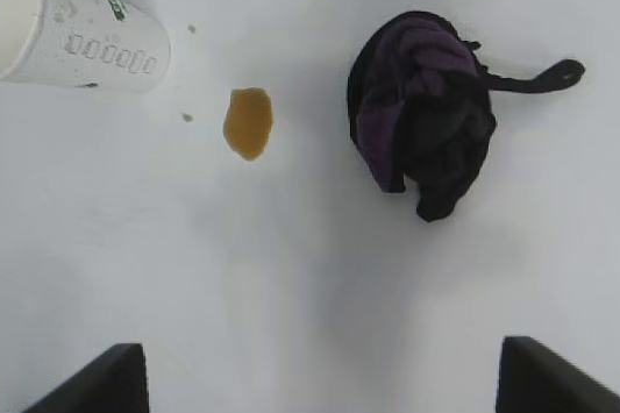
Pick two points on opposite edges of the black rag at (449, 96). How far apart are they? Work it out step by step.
True size ≈ 8.2 cm
Opposite edges: (379, 28), (491, 136)
Size in pixels = √((491 - 379)² + (136 - 28)²) = 156 px
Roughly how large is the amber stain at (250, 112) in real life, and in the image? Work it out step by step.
True size ≈ 4.5 cm
Opposite edges: (240, 155), (257, 88)
Size in pixels = √((257 - 240)² + (155 - 88)²) = 69 px
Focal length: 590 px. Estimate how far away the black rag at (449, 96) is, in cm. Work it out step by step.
Distance from the camera = focal length · true size / size in pixels = 590 · 8.2 / 156 = 31.0 cm
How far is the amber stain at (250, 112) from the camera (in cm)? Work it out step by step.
Distance from the camera = focal length · true size / size in pixels = 590 · 4.5 / 69 = 38.5 cm
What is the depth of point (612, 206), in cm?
29.6
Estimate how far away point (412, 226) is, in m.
0.344
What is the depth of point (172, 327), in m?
0.423
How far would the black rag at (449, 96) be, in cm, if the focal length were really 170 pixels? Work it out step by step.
Distance from the camera = focal length · true size / size in pixels = 170 · 8.2 / 156 = 8.9 cm
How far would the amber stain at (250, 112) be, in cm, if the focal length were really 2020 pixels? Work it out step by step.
Distance from the camera = focal length · true size / size in pixels = 2020 · 4.5 / 69 = 131.7 cm
